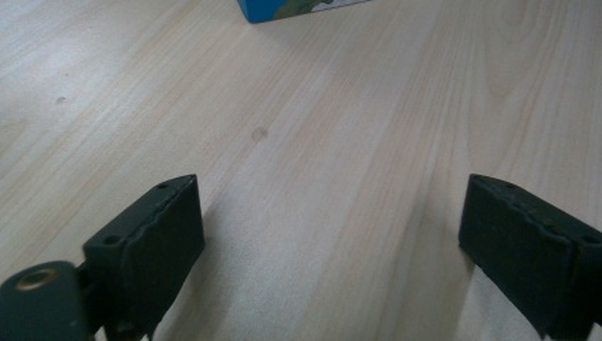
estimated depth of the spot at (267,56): 14.0cm
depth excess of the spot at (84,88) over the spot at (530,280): 6.4cm
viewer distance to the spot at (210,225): 10.1cm
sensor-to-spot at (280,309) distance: 8.9cm
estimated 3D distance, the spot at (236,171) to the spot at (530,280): 8.9cm
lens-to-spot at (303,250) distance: 9.8cm
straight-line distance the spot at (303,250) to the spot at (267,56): 8.9cm
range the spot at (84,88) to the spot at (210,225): 8.6cm
